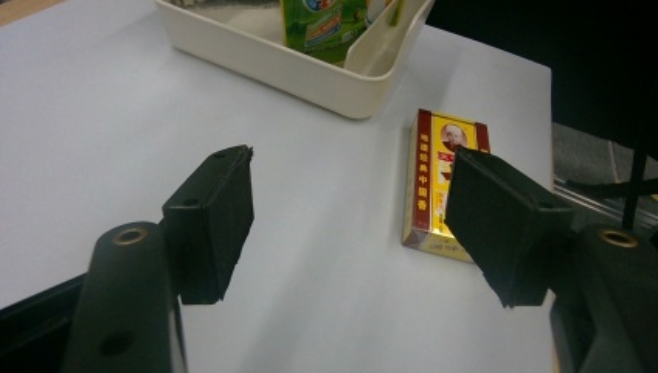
sensor-to-spot at pixel <542, 275> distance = 0.078 m.
less depth (the spot at pixel <458, 271> vs the spot at pixel <457, 223>) = The spot at pixel <457, 223>.
the spot at pixel <474, 224> distance to camera = 0.093 m.
depth of the spot at pixel <353, 159> = 0.267 m.
the spot at pixel <320, 288> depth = 0.198 m.
camera-to-spot at pixel <334, 80> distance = 0.259 m.
